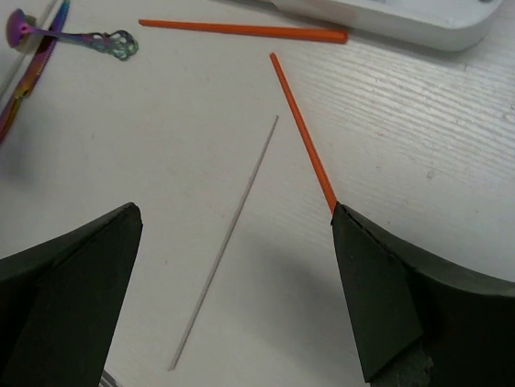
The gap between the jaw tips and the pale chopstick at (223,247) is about 5.7 inches.
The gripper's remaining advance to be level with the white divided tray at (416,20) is 3.8 inches.
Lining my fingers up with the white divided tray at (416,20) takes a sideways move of 3.6 inches to the right.
